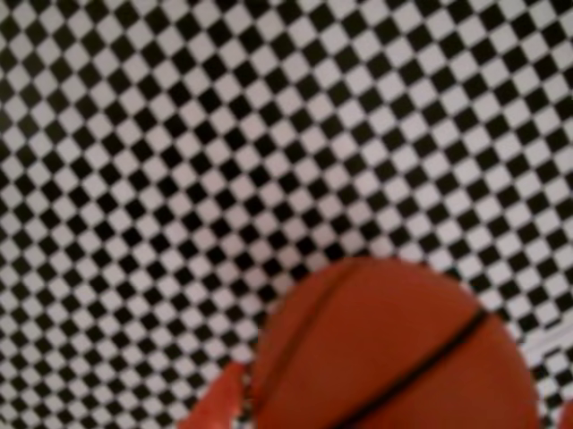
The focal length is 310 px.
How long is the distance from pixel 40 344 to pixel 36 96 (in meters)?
0.093

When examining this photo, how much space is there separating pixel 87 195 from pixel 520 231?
0.488ft

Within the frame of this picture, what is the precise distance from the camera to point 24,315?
0.118m

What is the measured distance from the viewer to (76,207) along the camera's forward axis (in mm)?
109

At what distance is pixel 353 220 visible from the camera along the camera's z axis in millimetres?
106

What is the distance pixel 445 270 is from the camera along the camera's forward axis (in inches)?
4.28

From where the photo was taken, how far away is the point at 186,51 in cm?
9.9

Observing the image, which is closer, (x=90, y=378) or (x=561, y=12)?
(x=561, y=12)

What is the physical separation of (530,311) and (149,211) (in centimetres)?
13.9

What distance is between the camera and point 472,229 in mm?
105

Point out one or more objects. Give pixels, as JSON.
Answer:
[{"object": "small orange-red toy basketball", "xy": [394, 349]}]

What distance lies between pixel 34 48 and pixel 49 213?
55 mm

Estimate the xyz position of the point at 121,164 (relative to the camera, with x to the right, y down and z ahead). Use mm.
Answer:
(-56, -18, 106)

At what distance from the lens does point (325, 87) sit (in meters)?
0.099

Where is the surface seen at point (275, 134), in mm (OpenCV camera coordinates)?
(-3, -28, 102)

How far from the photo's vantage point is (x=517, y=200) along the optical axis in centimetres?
10.3

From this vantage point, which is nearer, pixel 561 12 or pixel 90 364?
pixel 561 12
